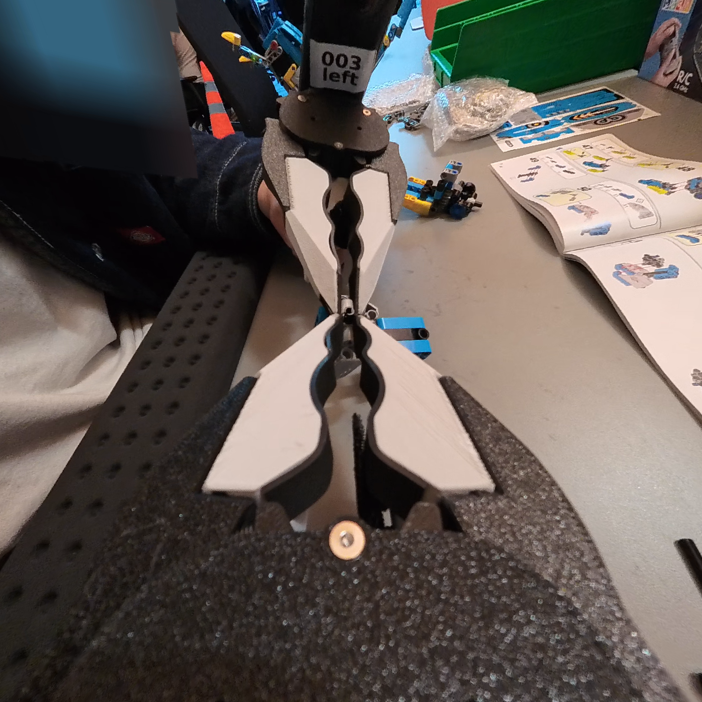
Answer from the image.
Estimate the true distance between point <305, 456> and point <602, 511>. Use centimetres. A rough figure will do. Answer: I get 16 cm.
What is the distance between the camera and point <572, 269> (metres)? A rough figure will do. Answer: Its depth is about 0.24 m.
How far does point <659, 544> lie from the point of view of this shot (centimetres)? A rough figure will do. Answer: The camera is 13 cm from point <659, 544>.
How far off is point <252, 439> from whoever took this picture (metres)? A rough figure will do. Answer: That's 0.07 m.
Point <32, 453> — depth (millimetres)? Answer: 220 mm or so.
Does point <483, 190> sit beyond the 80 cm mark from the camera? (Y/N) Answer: N
